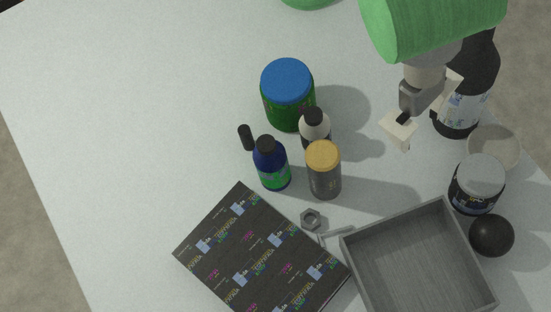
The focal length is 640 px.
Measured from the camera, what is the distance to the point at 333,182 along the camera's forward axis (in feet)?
3.242

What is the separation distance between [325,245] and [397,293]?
0.134 m

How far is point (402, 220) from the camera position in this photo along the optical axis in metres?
1.001

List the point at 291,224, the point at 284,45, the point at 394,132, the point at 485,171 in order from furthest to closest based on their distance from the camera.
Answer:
the point at 284,45 → the point at 291,224 → the point at 485,171 → the point at 394,132

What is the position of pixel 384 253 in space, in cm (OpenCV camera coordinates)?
(17.2, 15.4, 100.6)

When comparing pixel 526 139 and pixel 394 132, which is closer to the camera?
pixel 394 132

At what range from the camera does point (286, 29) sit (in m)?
1.202

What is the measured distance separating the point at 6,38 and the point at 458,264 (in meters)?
0.952

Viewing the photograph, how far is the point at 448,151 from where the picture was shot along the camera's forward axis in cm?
106.7

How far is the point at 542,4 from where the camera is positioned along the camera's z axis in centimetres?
203.1

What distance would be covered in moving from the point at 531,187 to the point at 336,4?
48.4cm

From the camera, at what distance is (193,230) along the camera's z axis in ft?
3.381

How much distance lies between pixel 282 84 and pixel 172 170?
251 millimetres

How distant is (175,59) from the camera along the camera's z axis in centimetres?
120.3

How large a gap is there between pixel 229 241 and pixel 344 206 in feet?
0.647

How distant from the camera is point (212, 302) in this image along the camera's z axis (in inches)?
39.70

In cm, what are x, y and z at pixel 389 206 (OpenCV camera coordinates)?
(18.5, 8.2, 104.0)

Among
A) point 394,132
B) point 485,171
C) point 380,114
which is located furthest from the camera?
point 380,114

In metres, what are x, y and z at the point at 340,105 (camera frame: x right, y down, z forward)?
(0.115, -0.089, 1.124)

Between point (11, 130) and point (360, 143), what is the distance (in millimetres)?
638

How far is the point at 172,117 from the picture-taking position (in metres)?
1.152

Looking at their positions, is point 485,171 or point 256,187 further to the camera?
point 256,187
